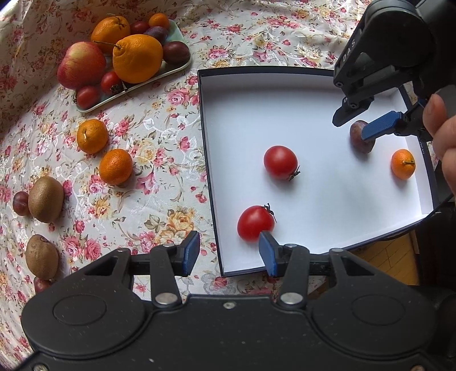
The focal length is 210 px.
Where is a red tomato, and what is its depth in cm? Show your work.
Position in the image: (255, 222)
Edges: (238, 234), (272, 211)
Apparent size = sqrt((272 - 238)**2 + (234 - 211)**2) = 41 px
Actual size ~ 3.9 cm
Depth = focal length * actual size / apparent size = 210 * 3.9 / 41 = 20.0 cm
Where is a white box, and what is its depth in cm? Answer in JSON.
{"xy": [313, 199], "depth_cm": 22.9}
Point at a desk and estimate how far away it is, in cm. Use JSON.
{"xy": [159, 171], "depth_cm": 22.9}
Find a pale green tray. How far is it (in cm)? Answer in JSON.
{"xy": [172, 69], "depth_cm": 25.7}
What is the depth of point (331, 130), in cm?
24.7
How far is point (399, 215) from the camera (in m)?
0.232
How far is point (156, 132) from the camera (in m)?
0.238
